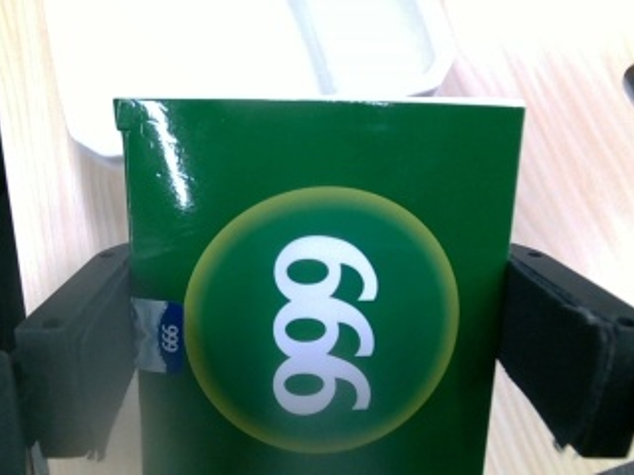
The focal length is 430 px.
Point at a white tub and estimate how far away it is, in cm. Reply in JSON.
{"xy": [254, 60], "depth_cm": 33.1}
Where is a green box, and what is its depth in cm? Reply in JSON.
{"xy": [317, 297], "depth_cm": 8.3}
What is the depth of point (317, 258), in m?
0.082
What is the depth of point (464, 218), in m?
0.082
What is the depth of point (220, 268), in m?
0.083
